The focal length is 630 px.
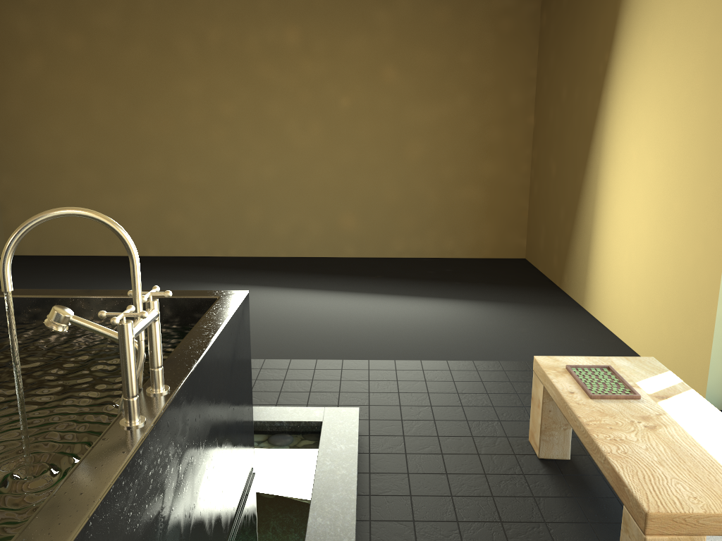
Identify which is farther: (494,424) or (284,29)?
(284,29)

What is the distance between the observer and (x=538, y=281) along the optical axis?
221 inches

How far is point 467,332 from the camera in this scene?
13.9 feet

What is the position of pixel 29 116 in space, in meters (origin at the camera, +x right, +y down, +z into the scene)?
(-3.35, -1.46, 6.32)

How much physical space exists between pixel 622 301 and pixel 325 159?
336 cm

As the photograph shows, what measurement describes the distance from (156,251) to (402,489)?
16.1 feet

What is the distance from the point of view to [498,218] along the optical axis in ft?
21.3

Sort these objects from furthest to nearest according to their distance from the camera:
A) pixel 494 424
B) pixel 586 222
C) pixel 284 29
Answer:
pixel 284 29 > pixel 586 222 > pixel 494 424

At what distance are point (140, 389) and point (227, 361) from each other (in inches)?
21.3

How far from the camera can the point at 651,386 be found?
2.39m

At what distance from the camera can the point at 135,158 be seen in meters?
6.40

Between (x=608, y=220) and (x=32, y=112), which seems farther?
(x=32, y=112)

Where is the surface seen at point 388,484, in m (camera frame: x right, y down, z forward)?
(0.11, 0.87, 2.44)

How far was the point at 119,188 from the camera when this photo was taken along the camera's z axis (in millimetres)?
6467

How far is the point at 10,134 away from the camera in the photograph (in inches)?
250

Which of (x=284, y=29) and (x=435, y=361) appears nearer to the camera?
(x=435, y=361)

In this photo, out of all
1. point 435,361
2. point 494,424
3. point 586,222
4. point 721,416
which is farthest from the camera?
point 586,222

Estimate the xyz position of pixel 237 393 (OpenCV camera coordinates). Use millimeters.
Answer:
(-433, 467, 2203)

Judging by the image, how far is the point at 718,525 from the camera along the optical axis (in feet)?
5.30

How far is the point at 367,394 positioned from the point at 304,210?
352cm

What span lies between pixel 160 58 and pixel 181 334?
4750 mm

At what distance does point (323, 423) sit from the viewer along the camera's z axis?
2.76 m

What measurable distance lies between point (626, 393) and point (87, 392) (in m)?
1.84
